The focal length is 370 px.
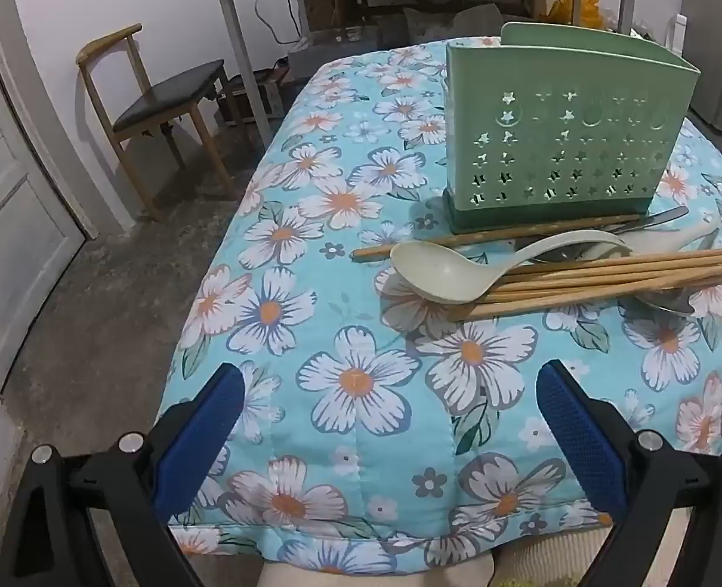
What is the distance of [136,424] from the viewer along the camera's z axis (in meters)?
0.740

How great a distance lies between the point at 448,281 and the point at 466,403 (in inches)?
2.85

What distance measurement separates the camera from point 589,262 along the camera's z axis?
213mm

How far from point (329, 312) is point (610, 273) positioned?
0.191m

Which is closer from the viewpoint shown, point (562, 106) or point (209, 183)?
point (562, 106)

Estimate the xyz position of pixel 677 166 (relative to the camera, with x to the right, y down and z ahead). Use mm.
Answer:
(338, -131, 265)

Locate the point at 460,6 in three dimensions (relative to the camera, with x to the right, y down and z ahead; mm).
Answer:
(436, -1318, 1258)

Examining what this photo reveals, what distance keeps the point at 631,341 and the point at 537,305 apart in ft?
0.224

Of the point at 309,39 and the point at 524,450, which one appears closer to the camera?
the point at 524,450

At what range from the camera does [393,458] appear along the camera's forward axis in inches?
7.01

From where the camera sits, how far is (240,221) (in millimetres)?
318

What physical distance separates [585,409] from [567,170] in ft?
0.660

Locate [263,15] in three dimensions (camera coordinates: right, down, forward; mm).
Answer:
(-539, -1399, 1433)

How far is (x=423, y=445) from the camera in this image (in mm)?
177

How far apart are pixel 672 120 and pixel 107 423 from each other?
3.790 feet

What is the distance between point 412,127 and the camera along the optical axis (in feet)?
1.195

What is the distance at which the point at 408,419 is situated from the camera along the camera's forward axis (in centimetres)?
18.5

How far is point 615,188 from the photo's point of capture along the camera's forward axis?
8.91 inches

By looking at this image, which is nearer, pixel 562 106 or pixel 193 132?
pixel 562 106

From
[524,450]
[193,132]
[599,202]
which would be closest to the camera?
[524,450]

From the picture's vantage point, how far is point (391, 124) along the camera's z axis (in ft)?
1.227

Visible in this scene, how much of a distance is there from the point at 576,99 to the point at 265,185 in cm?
27.8

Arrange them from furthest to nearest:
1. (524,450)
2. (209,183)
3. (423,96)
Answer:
(209,183)
(423,96)
(524,450)
